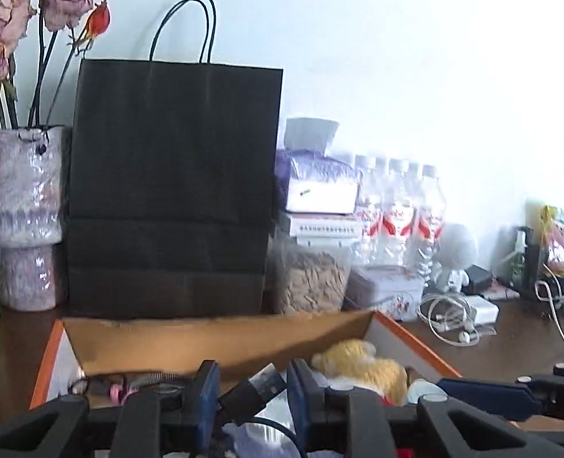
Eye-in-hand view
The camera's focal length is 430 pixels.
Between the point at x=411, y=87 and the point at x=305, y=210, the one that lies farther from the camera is the point at x=411, y=87.
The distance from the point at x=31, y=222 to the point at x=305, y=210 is 34.0 cm.
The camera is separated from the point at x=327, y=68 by 63.3 cm.
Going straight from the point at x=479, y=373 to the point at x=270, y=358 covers 26.7 cm.
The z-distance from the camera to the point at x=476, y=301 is 64.1 cm.
